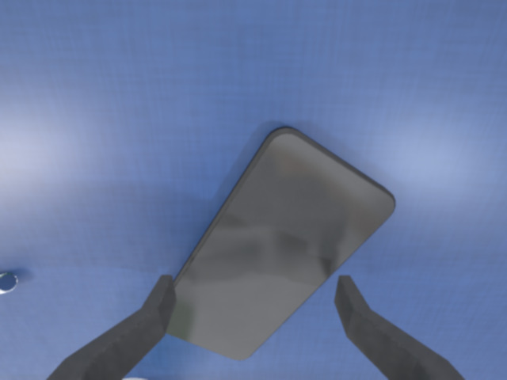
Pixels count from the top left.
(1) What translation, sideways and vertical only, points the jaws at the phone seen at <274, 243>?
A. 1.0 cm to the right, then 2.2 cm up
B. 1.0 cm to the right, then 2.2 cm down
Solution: A.
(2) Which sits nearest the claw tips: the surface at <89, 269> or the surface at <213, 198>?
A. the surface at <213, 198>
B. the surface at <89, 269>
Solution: A.
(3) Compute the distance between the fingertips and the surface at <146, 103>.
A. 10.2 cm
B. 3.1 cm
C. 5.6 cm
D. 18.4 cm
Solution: A.
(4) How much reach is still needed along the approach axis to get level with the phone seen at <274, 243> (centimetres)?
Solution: 0.9 cm
